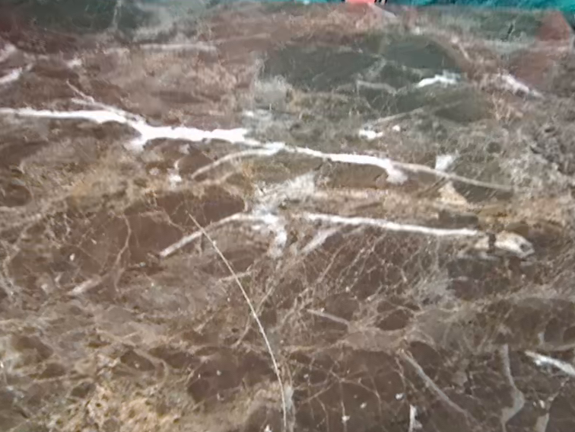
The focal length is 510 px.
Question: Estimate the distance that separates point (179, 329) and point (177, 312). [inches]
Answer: 0.3 in

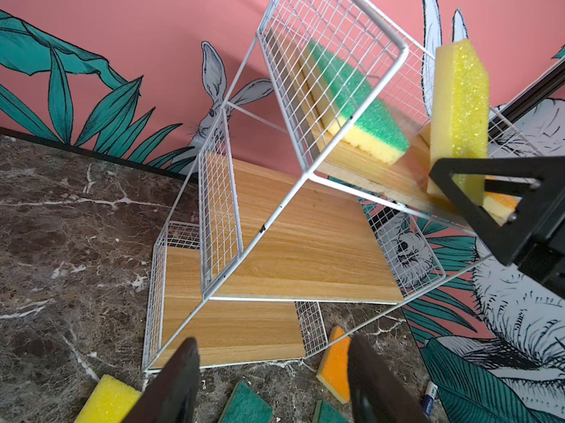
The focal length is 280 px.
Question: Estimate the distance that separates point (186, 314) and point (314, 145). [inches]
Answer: 16.2 in

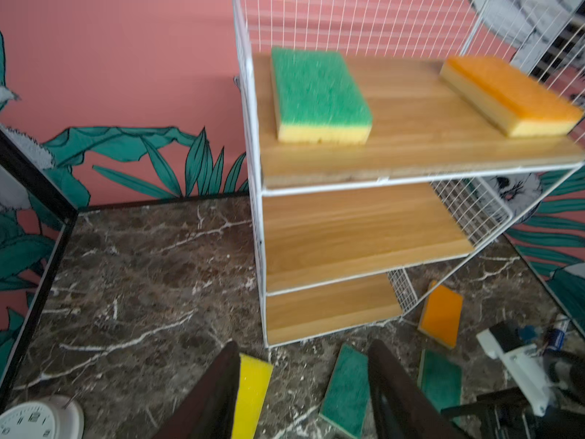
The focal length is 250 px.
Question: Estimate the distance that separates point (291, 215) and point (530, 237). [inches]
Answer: 29.4 in

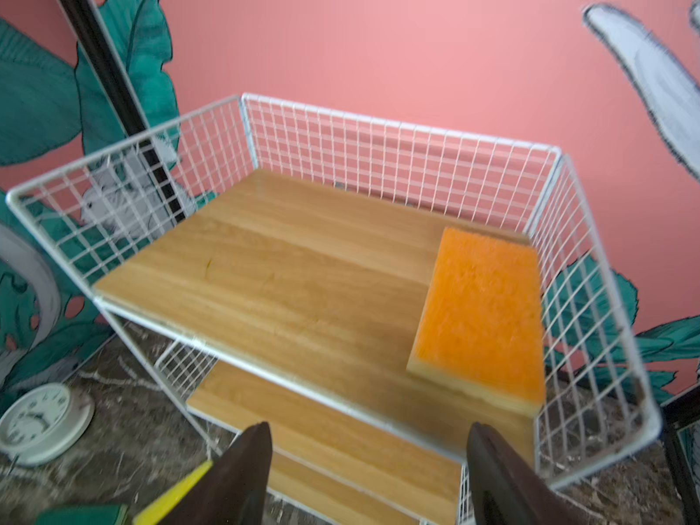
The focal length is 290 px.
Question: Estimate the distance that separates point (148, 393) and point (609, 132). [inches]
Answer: 34.0 in

